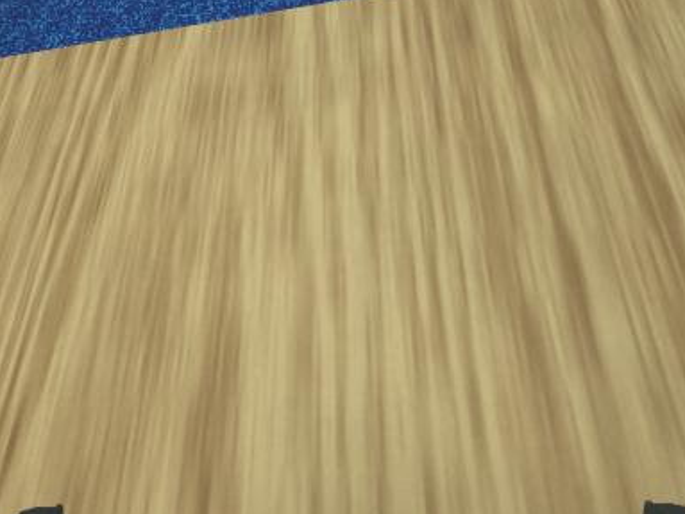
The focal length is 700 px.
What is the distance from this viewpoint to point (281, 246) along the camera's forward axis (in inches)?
12.26

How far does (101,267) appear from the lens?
32.1 centimetres

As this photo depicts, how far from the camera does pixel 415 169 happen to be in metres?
0.322

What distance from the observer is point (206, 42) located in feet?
1.298

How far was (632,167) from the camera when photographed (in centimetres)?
30.4

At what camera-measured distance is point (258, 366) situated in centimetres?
28.3

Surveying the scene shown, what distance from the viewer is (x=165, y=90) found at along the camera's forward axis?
0.380 m

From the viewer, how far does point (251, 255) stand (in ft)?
1.022

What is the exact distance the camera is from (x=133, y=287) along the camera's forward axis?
1.026 ft
